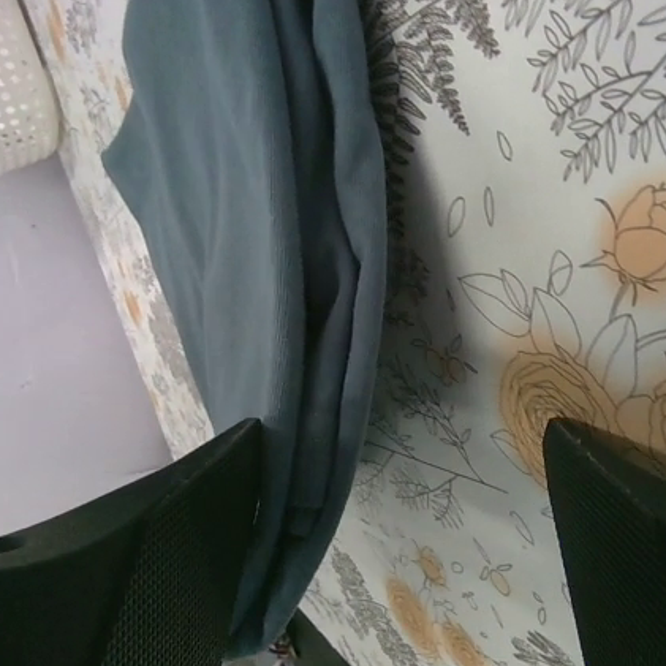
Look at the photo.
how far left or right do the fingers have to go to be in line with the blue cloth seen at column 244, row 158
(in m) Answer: left: 0.042 metres
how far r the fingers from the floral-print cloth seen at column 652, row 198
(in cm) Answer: 7.6 centimetres
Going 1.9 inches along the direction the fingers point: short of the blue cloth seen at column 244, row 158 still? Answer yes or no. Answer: yes
